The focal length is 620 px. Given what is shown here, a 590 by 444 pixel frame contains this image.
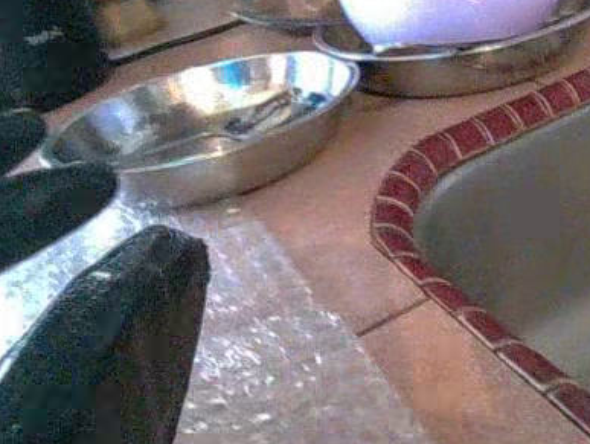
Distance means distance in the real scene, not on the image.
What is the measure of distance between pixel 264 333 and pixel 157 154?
183mm

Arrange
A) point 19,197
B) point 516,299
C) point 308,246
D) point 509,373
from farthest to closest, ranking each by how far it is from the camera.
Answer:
point 516,299, point 308,246, point 19,197, point 509,373

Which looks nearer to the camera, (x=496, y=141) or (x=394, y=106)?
(x=496, y=141)

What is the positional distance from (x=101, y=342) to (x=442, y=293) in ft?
0.465

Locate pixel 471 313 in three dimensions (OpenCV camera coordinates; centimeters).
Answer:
(5.3, 2.8, 18.1)

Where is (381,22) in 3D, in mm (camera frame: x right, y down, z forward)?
(48, -109, 329)

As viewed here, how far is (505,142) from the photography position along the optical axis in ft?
0.953

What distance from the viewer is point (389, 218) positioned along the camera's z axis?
0.240 meters

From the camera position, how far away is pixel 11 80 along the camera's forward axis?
48.1cm

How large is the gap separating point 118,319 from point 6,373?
12mm

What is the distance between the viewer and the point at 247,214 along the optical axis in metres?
0.268

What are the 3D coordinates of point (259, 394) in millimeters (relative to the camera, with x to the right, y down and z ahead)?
(-9, 47, 172)

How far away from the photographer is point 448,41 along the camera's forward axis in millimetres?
315

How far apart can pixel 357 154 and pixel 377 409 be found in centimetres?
15.8

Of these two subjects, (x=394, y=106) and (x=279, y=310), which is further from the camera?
(x=394, y=106)

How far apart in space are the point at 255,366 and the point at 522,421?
77 mm

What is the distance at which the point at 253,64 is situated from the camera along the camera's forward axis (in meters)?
0.377

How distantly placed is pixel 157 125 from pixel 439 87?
16.6 cm

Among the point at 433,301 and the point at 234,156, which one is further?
the point at 234,156

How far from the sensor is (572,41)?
30.1cm

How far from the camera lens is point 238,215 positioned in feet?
0.882

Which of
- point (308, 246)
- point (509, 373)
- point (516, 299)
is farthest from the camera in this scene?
point (516, 299)

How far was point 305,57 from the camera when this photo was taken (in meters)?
0.353
